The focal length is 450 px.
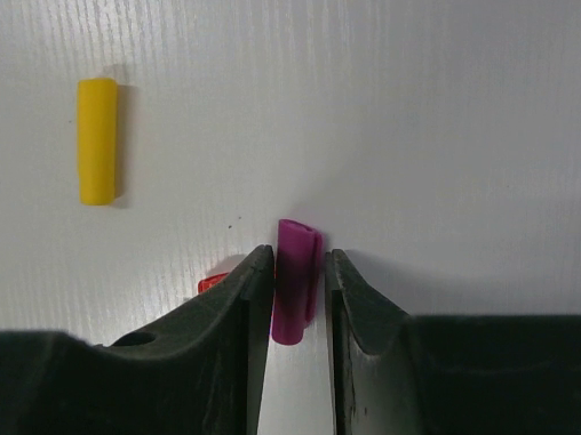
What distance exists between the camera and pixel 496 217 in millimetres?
141

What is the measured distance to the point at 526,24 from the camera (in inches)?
4.99

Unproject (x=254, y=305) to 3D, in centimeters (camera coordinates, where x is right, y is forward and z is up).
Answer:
(-0.8, 10.5, -2.0)

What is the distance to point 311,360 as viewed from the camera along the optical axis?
6.38 inches

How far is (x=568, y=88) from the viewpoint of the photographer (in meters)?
0.129

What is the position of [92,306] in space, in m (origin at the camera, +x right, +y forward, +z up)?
(-0.073, 0.172, -0.033)

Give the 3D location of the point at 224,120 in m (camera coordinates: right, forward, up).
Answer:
(-0.021, 0.148, 0.032)

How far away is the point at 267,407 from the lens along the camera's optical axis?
169mm

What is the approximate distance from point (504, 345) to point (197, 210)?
0.437 feet

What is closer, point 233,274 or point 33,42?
point 233,274

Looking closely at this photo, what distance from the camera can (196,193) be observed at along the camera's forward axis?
15.5 cm

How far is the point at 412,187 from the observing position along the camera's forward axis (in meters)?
0.143

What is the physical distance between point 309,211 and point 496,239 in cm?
6.2

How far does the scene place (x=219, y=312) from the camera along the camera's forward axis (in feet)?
0.299

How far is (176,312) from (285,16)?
0.095 m

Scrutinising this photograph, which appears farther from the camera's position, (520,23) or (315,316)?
(315,316)

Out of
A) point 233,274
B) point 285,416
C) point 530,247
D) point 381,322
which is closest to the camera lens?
point 381,322

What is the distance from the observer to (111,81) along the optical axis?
0.145 meters

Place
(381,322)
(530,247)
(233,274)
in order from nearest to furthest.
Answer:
(381,322), (233,274), (530,247)

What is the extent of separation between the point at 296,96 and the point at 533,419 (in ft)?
0.411

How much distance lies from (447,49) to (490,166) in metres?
0.038

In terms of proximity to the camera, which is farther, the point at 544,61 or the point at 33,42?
the point at 33,42

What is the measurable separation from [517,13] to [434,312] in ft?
0.320
